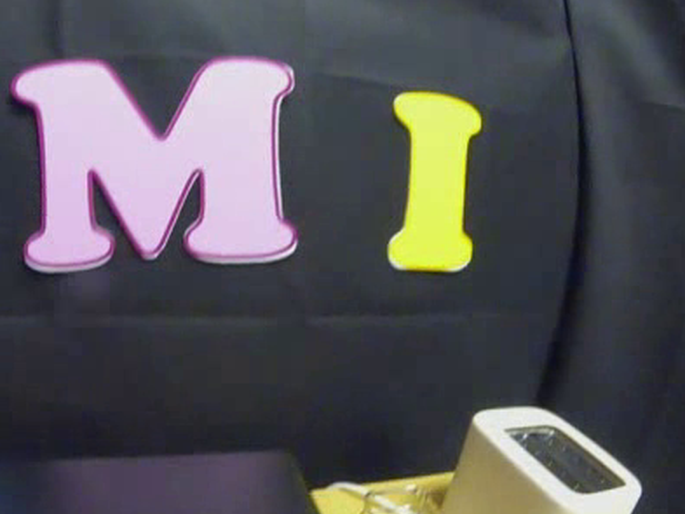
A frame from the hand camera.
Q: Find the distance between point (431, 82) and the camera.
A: 836 mm
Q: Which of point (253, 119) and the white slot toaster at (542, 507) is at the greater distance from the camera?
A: Point (253, 119)
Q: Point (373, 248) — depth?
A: 817 mm
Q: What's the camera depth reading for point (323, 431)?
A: 815 mm
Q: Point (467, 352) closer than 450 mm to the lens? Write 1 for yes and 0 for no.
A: 0
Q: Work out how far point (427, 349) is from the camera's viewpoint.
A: 873 mm
